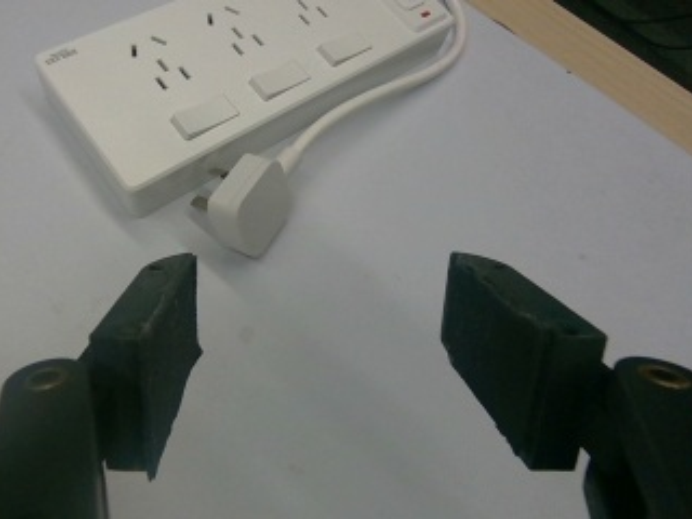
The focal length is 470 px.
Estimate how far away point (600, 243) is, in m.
0.253
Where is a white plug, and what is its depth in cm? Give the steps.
Pixel: (249, 204)
Edge pixels: (217, 236), (284, 175)
Apparent span = √((284 - 217)² + (236 - 175)²) = 91 px
Actual span ≈ 4.0 cm
Distance from the camera = focal length × actual span / apparent span = 470 × 4.0 / 91 = 20.7 cm
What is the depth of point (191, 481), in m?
0.178
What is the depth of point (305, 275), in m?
0.218
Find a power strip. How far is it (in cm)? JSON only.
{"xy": [182, 89], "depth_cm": 21.8}
